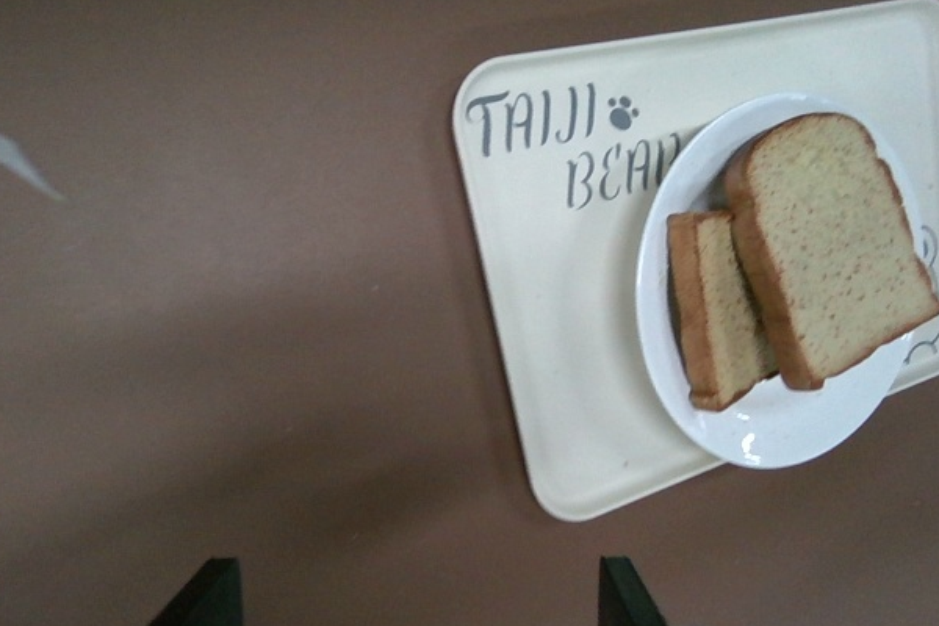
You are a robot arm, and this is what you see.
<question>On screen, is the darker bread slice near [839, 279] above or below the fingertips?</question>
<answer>Above.</answer>
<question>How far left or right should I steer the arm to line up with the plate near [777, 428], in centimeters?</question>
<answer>Right 21.7 cm.</answer>
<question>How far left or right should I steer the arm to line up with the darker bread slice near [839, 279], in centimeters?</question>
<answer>Right 22.3 cm.</answer>
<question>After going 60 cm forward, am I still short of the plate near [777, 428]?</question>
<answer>No.</answer>
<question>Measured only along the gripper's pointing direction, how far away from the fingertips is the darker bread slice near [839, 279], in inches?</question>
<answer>7.2 in.</answer>
